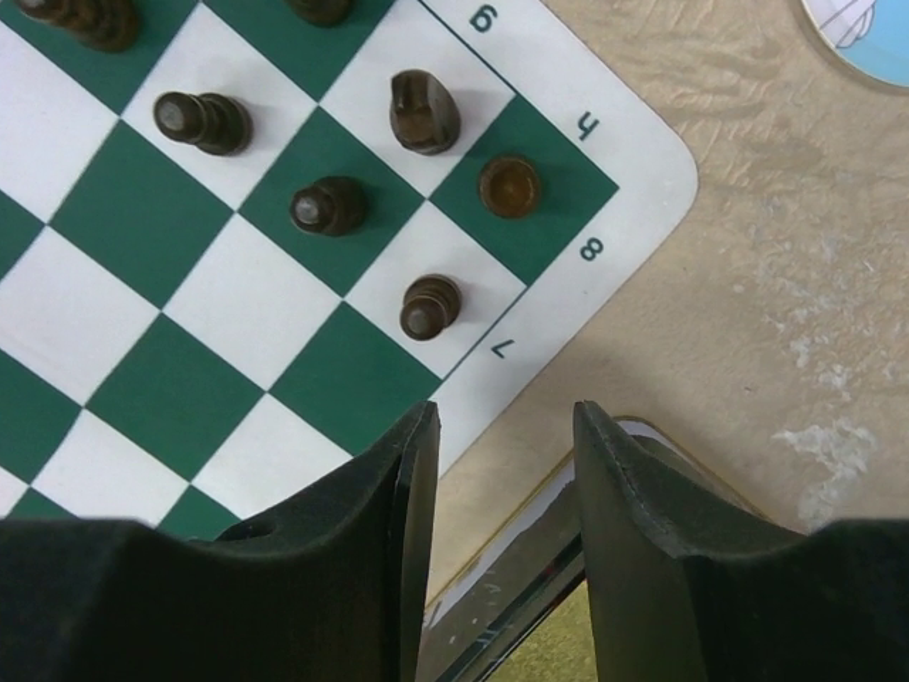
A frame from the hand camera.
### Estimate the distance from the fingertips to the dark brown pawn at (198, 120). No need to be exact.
~98 mm

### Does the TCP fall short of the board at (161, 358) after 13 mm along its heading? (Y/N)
Y

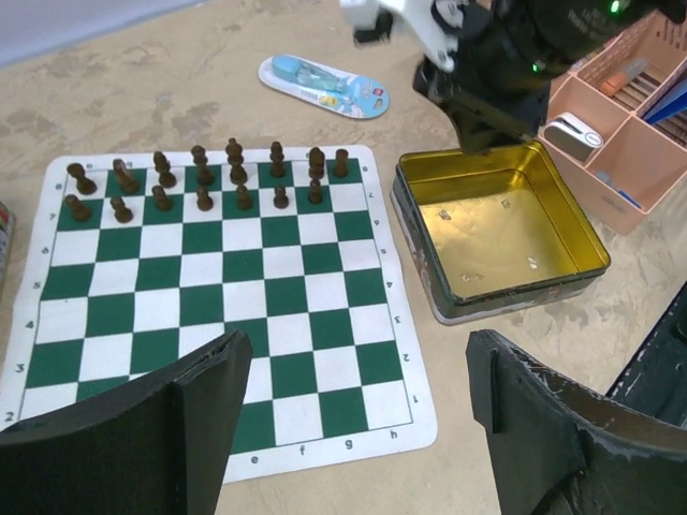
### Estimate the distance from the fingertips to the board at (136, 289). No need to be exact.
~336 mm

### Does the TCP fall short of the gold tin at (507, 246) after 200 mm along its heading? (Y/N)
Y

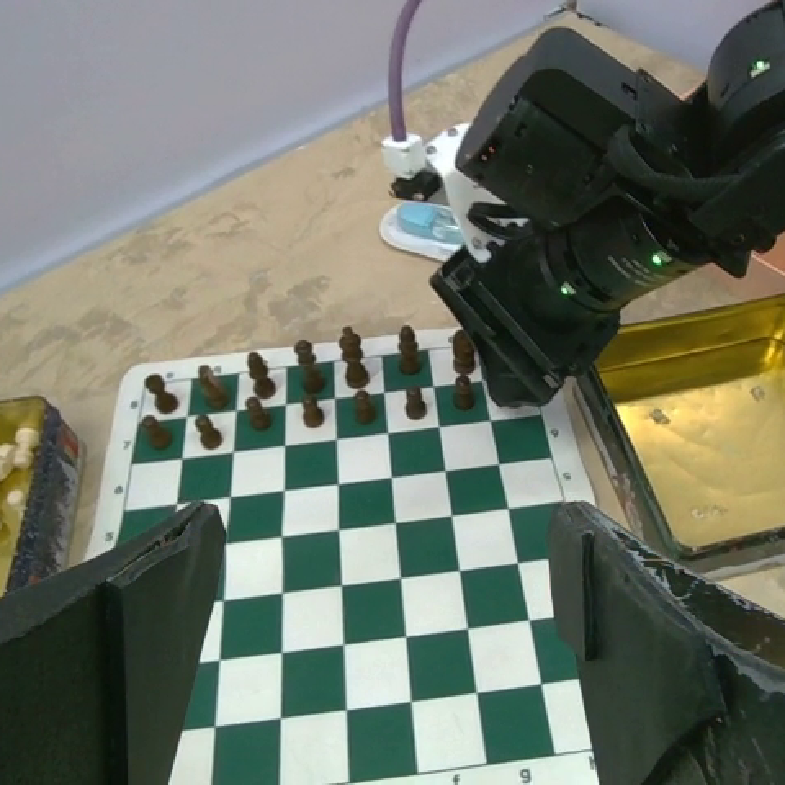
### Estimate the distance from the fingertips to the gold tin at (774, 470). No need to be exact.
~399 mm

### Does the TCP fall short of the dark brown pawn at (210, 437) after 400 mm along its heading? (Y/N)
N

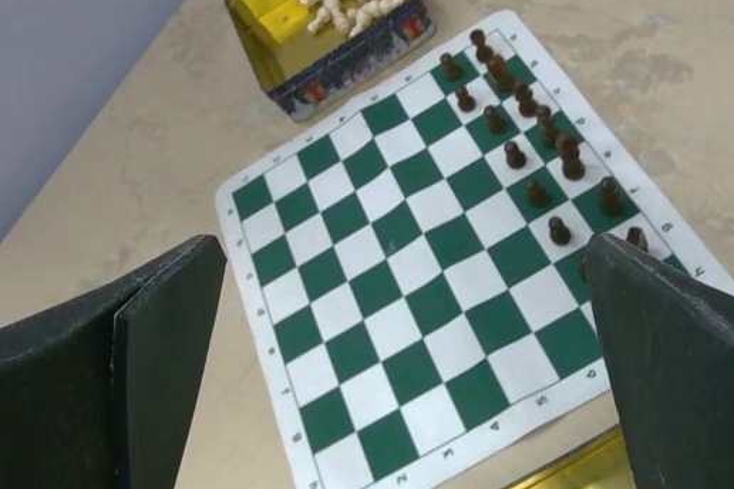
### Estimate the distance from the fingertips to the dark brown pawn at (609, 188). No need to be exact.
~305 mm

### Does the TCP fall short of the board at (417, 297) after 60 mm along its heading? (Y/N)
Y

